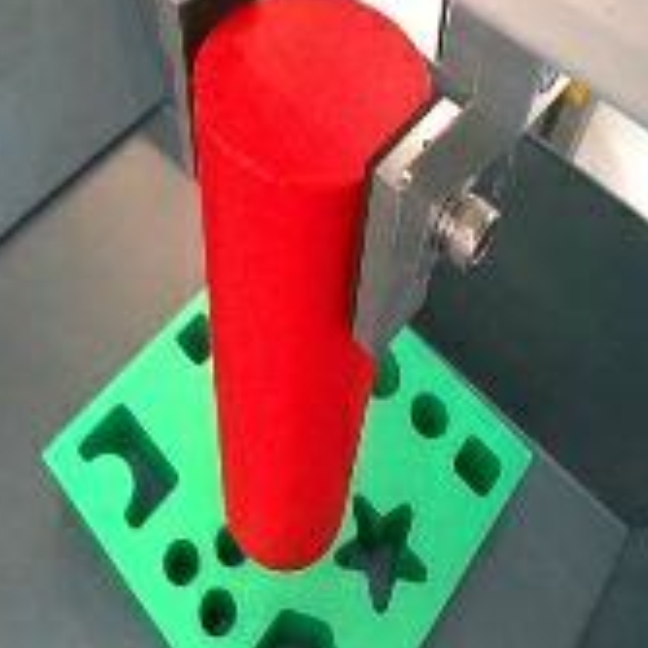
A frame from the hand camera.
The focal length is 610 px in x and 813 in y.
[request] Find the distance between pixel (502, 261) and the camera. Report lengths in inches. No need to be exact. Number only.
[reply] 17
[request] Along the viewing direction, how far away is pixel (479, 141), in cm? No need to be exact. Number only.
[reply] 11
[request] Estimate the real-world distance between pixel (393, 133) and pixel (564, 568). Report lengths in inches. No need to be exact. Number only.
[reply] 15
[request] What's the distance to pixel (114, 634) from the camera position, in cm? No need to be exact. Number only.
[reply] 38
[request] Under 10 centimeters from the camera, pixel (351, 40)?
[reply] No.
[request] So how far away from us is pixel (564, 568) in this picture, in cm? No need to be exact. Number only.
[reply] 44
